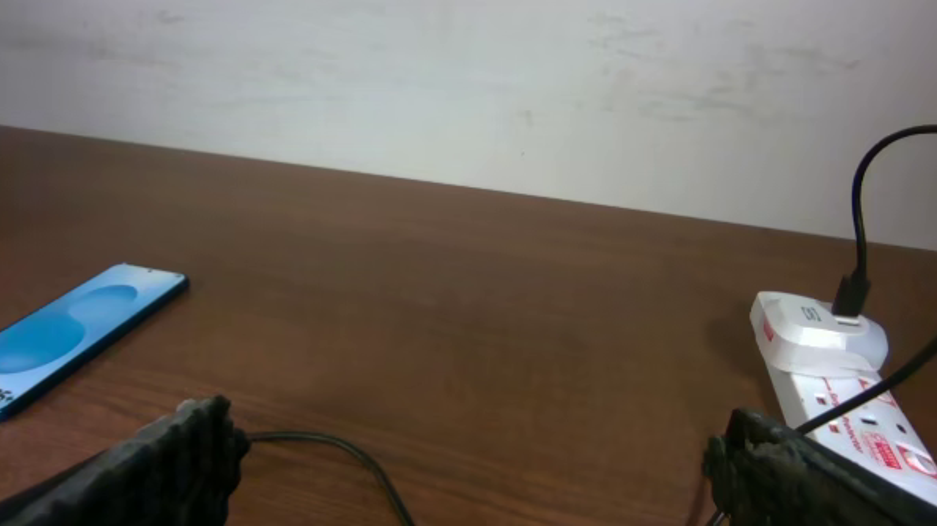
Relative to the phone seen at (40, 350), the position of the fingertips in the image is lower.
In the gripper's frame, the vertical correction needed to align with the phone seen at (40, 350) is 0.14m down.
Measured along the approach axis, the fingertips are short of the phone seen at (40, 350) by 0.20m.
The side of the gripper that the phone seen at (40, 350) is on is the left.
